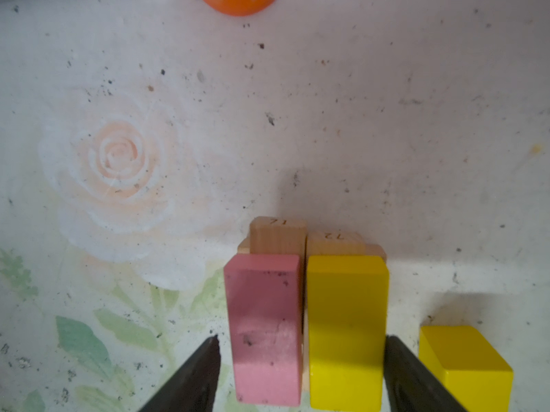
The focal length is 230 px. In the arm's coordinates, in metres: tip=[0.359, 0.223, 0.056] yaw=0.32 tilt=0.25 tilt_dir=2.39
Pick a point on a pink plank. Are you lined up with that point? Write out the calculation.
Pink plank: at (263, 321)
Where the gripper would land: (298, 350)
Gap right in the picture ≈ -0.014 m
Gap up in the picture ≈ 0.012 m
Picture right, in the arm's axes = (cos(yaw), sin(yaw)) = (cos(0.32), sin(0.32)) = (0.949, 0.315)
Picture up, in the arm's axes = (-sin(yaw), cos(yaw)) = (-0.315, 0.949)
Move = gap right * picture right + gap up * picture up = -0.014 * (0.949, 0.315) + 0.012 * (-0.315, 0.949) = (-0.017, 0.007) m
New position = tip + move = (0.359, 0.223) + (-0.017, 0.007) = (0.342, 0.230) m
Length of the move = sqrt((-0.017)^2 + 0.007^2) = 0.018 m
Lined up (within 0.02 m)? 0.018 < 0.02, so yes
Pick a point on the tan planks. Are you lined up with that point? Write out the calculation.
Tan planks: at (278, 235)
Where the gripper would land: (298, 350)
Gap right in the picture ≈ -0.010 m
Gap up in the picture ≈ 0.040 m
Picture right, in the arm's axes = (cos(yaw), sin(yaw)) = (cos(0.32), sin(0.32)) = (0.949, 0.315)
Picture up, in the arm's axes = (-sin(yaw), cos(yaw)) = (-0.315, 0.949)
Move = gap right * picture right + gap up * picture up = -0.010 * (0.949, 0.315) + 0.040 * (-0.315, 0.949) = (-0.022, 0.035) m
New position = tip + move = (0.359, 0.223) + (-0.022, 0.035) = (0.337, 0.258) m
Length of the move = sqrt((-0.022)^2 + 0.035^2) = 0.041 m
Lined up (within 0.02 m)? 0.041 >= 0.02, so no
